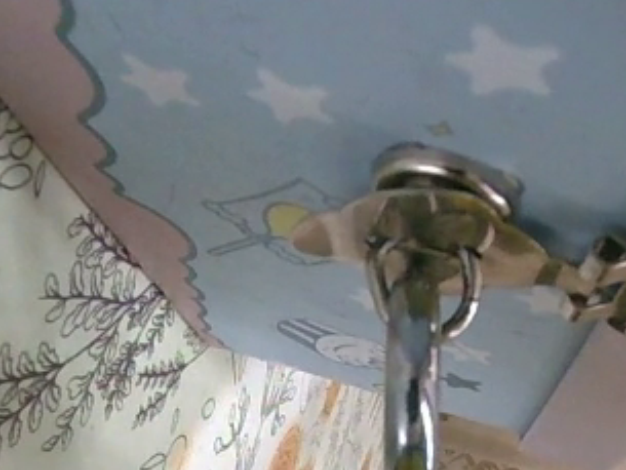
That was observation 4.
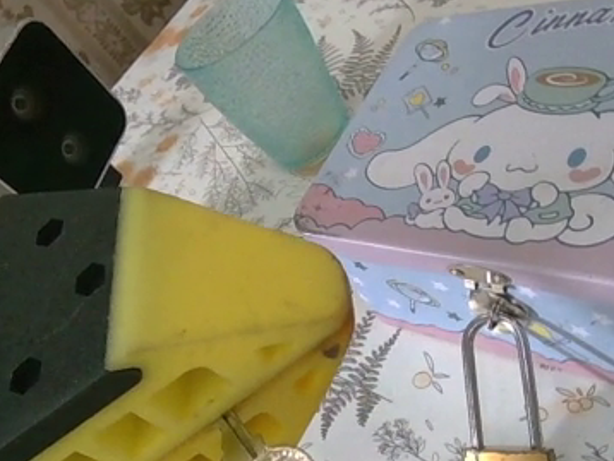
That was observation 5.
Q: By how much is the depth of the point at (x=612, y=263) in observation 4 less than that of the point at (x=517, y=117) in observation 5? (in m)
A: 0.185 metres
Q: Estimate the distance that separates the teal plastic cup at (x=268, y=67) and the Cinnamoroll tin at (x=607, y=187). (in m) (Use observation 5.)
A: 0.210 metres
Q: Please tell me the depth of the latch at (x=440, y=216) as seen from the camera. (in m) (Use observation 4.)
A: 0.067 metres
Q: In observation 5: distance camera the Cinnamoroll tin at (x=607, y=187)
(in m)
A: 0.212 metres
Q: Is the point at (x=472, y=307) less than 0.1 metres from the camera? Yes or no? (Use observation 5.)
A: no
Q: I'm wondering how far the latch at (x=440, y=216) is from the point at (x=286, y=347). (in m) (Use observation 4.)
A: 0.071 metres
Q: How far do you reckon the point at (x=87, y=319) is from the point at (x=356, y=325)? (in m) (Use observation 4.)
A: 0.035 metres
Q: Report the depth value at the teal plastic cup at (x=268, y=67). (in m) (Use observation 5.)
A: 0.371 metres
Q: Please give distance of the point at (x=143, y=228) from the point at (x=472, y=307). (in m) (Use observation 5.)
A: 0.174 metres
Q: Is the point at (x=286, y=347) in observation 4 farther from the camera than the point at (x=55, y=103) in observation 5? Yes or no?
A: no
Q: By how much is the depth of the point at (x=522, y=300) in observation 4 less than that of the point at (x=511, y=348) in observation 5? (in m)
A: 0.194 metres
